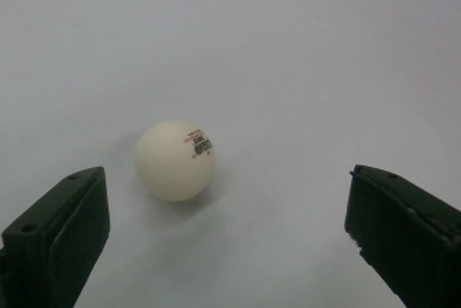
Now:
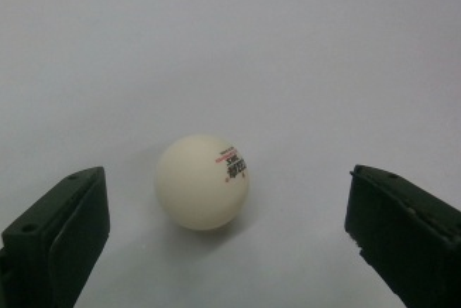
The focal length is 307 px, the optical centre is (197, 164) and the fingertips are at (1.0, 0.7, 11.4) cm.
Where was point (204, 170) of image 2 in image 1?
[175, 149]
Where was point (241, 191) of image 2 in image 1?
[207, 166]
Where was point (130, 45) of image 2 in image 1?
[116, 45]
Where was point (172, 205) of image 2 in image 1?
[149, 180]
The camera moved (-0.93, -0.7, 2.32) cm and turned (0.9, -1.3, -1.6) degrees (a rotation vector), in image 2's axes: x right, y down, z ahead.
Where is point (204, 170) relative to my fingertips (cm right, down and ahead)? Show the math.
Match in image 1: (175, 149)
Lens distortion: small
Without the rotation = (175, 149) rotated by (-0.9, 1.3, 1.6) degrees = (182, 153)
Disparity in x = 182 - 204 = -22 px
Pixels from centre = 182 - 197 = -15 px
Depth = (focal length · move right - pixels from centre · move ahead) / disparity = (307 · (-0.93) - (-15) · 2.32) / (-22) = (-285.51 - (-34.8)) / (-22) = -250.71 / (-22) = 11.4 cm
Right of the camera = (x - centre x) · depth / focal length = (204 - 197) · 11.4 / 307 = 0.3 cm
Down from the camera = (y - centre y) · depth / focal length = (170 - 164) · 11.4 / 307 = 0.2 cm
From the fingertips = (right, down, depth) - fingertips = (0.3, 0.2, 11.4) - (1.0, 0.7, 11.4) = (-0.7, -0.5, 0.0) cm
Between the fingers? yes
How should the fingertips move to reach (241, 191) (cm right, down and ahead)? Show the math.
Match in image 1: (207, 166)
Lens distortion: small
Without the rotation = (207, 166) rotated by (-0.9, 1.3, 1.6) degrees = (214, 171)
Disparity in x = 214 - 241 = -27 px
Pixels from centre = 214 - 197 = 17 px
Depth = (focal length · move right - pixels from centre · move ahead) / disparity = (307 · (-0.93) - 17 · 2.32) / (-27) = (-285.51 - 39.44) / (-27) = -324.95 / (-27) = 12.0 cm
Right of the camera = (x - centre x) · depth / focal length = (241 - 197) · 12.0 / 307 = 1.7 cm
Down from the camera = (y - centre y) · depth / focal length = (191 - 164) · 12.0 / 307 = 1.1 cm
From the fingertips = (right, down, depth) - fingertips = (1.7, 1.1, 12.0) - (1.0, 0.7, 11.4) = (0.7, 0.4, 0.6) cm
Between the fingers? maybe
